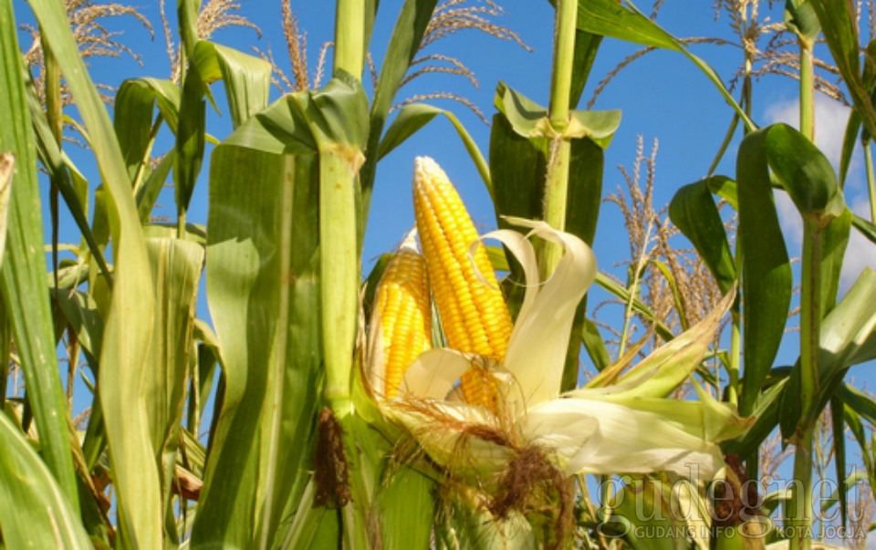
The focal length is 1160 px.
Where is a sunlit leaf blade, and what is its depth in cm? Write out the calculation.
Location: (761, 267)
Edge pixels: (750, 409), (758, 130)
Span in the image = sqrt((758 - 750)**2 + (409 - 130)**2) = 279 px
True span ~ 25.0 cm
Distance from the camera = focal length * true span / span in the image = 1160 * 25.0 / 279 = 103.9 cm
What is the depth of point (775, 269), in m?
1.03
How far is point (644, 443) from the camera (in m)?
0.87
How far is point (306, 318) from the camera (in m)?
0.89
